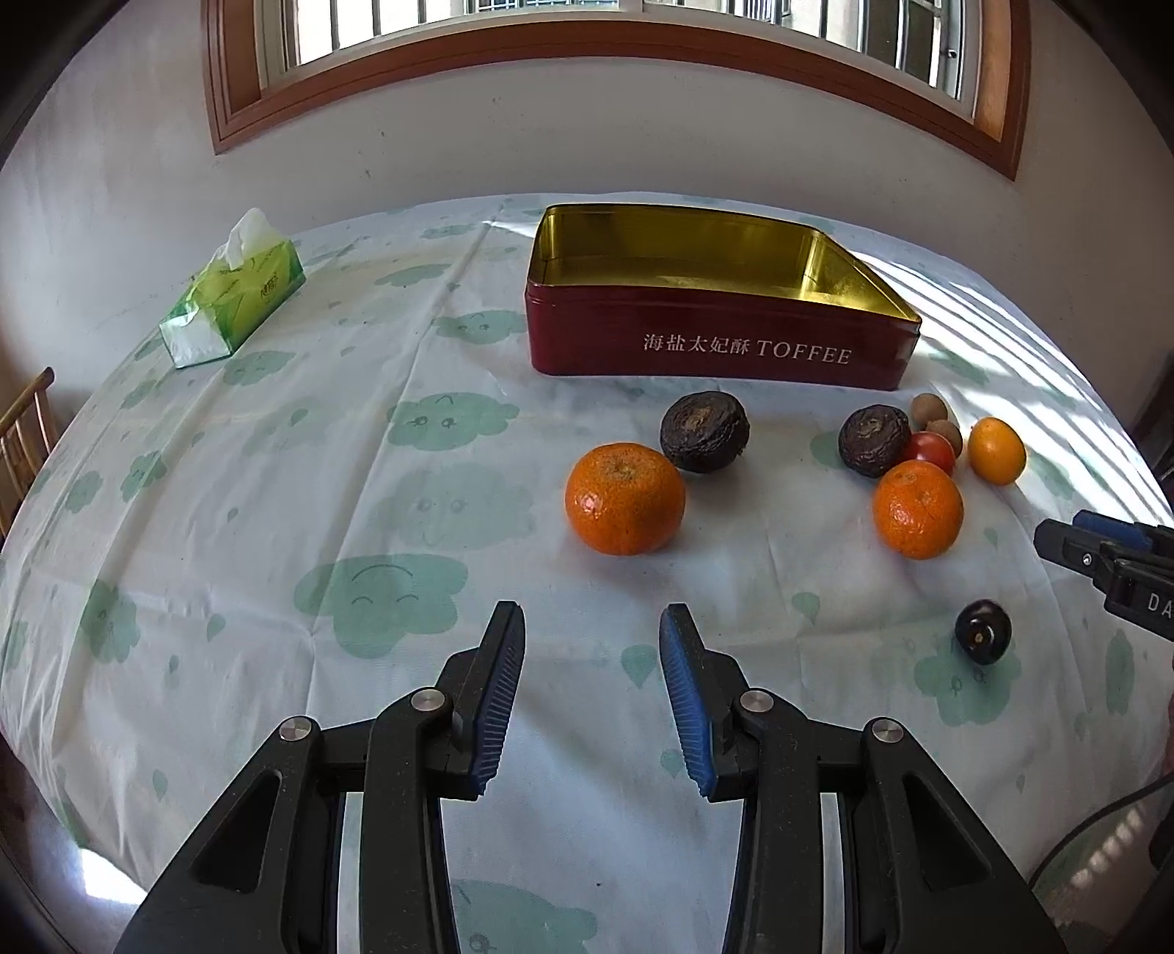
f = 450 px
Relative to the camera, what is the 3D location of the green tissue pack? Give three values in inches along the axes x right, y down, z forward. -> (-11.9, -8.0, 11.2)
